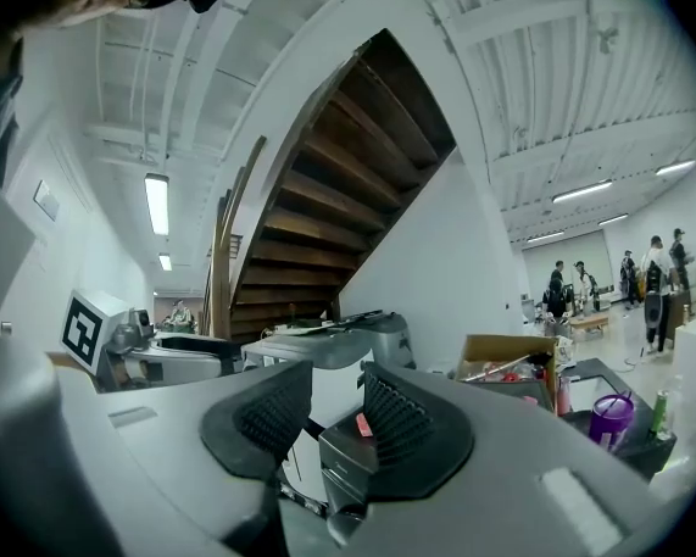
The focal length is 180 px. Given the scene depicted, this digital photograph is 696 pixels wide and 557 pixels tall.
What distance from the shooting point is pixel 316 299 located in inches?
83.64

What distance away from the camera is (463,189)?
140.4 cm

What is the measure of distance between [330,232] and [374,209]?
504 millimetres

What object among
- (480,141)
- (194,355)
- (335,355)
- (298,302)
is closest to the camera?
(194,355)

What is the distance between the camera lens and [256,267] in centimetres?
144.0

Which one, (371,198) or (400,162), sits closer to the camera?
(400,162)

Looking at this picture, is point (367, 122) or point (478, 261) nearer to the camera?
point (367, 122)

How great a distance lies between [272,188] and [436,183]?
1.45 meters

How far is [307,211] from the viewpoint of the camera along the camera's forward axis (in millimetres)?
1293

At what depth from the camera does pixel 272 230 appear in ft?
3.96

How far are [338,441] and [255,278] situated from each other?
1.34 metres

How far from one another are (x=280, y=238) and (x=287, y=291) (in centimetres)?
68.5

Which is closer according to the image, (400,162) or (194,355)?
(194,355)

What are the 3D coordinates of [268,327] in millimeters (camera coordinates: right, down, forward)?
(-916, 570, 1986)

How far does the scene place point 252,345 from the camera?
90.5cm

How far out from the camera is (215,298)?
1364mm

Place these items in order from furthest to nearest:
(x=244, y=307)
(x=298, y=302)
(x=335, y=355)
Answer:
(x=298, y=302), (x=244, y=307), (x=335, y=355)

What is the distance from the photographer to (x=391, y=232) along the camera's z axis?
1.80m

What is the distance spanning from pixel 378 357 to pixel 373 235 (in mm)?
1204

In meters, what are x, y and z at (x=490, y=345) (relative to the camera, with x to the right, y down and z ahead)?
(0.841, 0.395, 0.900)

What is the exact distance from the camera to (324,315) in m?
2.41

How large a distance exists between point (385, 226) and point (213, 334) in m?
1.88

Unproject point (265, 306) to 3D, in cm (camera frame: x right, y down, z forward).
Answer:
(-90.8, 31.1, 189.2)
